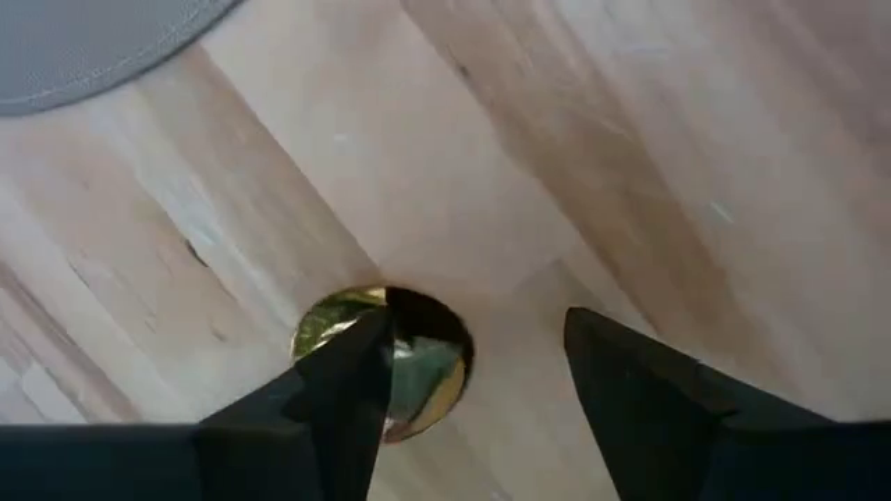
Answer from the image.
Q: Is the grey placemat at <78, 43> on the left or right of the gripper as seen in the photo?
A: left
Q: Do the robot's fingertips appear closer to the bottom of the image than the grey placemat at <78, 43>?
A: yes
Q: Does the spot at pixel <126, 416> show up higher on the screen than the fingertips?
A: no
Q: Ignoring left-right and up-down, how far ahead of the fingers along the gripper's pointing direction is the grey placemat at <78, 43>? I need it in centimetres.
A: 4.8 centimetres
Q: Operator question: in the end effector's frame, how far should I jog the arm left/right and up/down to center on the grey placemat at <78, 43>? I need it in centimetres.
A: left by 11.7 centimetres, up by 6.6 centimetres
